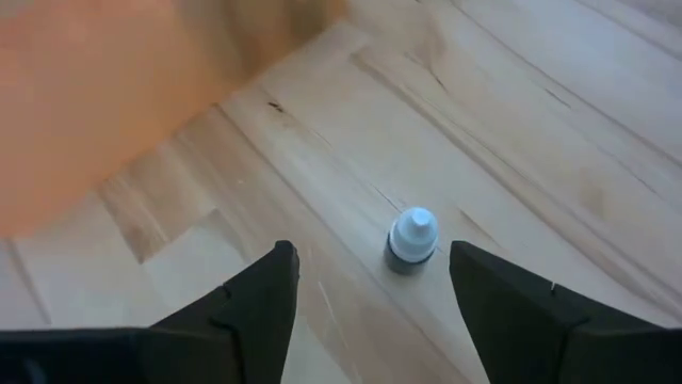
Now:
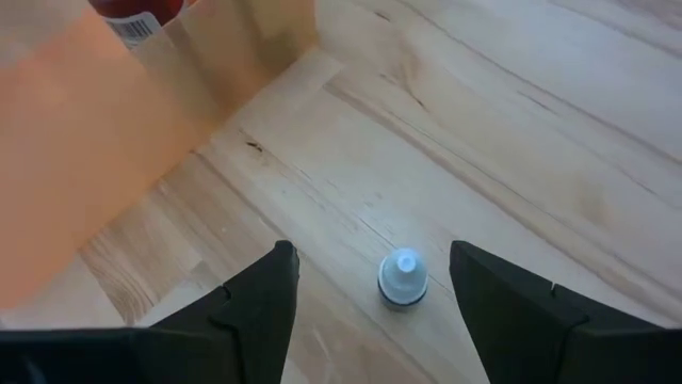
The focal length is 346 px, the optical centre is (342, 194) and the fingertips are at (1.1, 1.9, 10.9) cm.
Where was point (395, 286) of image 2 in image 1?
[407, 240]
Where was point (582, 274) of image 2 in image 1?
[575, 256]
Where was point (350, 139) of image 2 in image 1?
[369, 109]
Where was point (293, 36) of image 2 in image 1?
[324, 5]
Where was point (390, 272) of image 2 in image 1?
[404, 225]
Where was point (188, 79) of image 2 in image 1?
[221, 31]
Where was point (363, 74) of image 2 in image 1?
[388, 50]
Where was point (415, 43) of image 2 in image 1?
[441, 26]
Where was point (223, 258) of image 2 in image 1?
[236, 209]
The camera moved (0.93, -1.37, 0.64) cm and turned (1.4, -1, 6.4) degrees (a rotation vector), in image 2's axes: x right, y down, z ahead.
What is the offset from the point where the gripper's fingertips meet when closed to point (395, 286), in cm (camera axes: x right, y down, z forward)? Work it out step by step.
In image 1: (407, 240)
Lens distortion: small
Without the rotation = (407, 240) rotated by (-1.4, 1, -6.4) degrees = (419, 241)
Shift in y = 241 - 286 = -45 px
Pixels from centre = 241 - 194 = 47 px
Depth = (focal length * move down - pixels from centre * move ahead) / shift = (346 * (-1.37) - 47 * 0.64) / (-45) = (-474.02 - 30.08) / (-45) = -504.1 / (-45) = 11.2 cm
Right of the camera = (x - centre x) * depth / focal length = (395 - 342) * 11.2 / 346 = 1.7 cm
Down from the camera = (y - centre y) * depth / focal length = (286 - 194) * 11.2 / 346 = 3.0 cm
From the fingertips = (right, down, depth) - fingertips = (1.7, 3.0, 11.2) - (1.1, 1.9, 10.9) = (0.6, 1.1, 0.3) cm
Would closing now pinch that exact spot? maybe
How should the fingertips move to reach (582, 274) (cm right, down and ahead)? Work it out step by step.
In image 1: (575, 256)
Lens distortion: small
Without the rotation = (575, 256) rotated by (-1.4, 1, -6.4) degrees = (591, 238)
Shift in y = 238 - 274 = -36 px
Pixels from centre = 238 - 194 = 44 px
Depth = (focal length * move down - pixels from centre * move ahead) / shift = (346 * (-1.37) - 44 * 0.64) / (-36) = (-474.02 - 28.16) / (-36) = -502.18 / (-36) = 13.9 cm
Right of the camera ≈ 9.8 cm
Down from the camera ≈ 3.3 cm
From the fingertips = (right, down, depth) - fingertips = (9.8, 3.3, 13.9) - (1.1, 1.9, 10.9) = (8.7, 1.4, 3.0) cm
Would closing now pinch that exact spot? no
